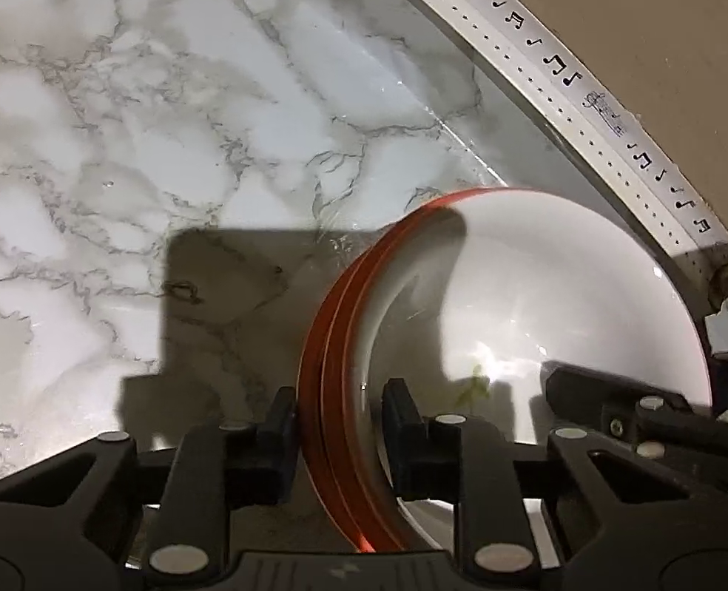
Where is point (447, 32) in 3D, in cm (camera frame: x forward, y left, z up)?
(22.6, -3.8, 11.7)

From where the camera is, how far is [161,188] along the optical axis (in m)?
0.22

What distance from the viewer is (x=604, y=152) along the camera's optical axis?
8.81 inches

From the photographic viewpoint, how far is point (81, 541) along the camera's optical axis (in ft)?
0.20

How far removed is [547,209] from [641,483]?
0.281ft

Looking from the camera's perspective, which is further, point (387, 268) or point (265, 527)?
point (265, 527)

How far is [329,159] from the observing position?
0.25 metres

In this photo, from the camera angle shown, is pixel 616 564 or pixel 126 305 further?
pixel 126 305

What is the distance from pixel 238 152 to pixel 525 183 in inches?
5.52

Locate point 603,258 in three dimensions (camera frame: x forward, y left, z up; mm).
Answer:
(153, -71, 10)

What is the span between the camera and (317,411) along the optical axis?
0.407 feet

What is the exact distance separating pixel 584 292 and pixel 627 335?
0.79 inches

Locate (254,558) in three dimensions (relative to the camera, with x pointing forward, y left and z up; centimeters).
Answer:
(6.2, 1.3, -3.2)

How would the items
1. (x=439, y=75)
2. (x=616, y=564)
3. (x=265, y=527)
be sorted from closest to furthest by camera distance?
1. (x=616, y=564)
2. (x=265, y=527)
3. (x=439, y=75)

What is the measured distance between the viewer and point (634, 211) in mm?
225

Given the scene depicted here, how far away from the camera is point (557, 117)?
222 mm

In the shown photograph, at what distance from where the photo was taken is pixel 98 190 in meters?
0.21

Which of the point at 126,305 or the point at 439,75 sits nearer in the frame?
the point at 126,305

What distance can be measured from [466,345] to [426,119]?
13.5 cm

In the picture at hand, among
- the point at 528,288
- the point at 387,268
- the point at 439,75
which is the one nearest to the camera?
the point at 387,268

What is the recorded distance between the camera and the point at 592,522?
69 mm

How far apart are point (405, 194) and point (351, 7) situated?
0.10 m

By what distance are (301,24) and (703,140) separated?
20.1 centimetres
